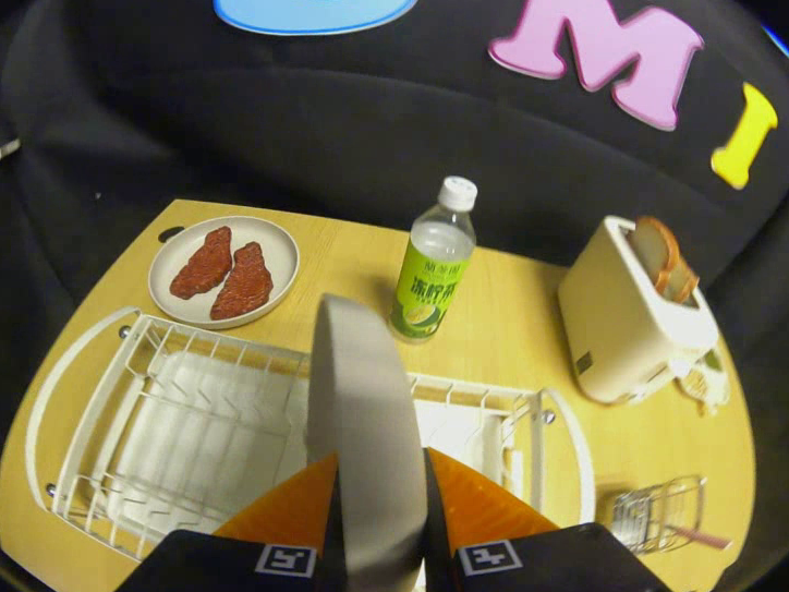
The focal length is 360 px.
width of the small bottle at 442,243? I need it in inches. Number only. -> 2.2
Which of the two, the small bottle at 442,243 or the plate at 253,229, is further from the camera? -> plate
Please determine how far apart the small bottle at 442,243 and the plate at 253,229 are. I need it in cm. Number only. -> 29.9
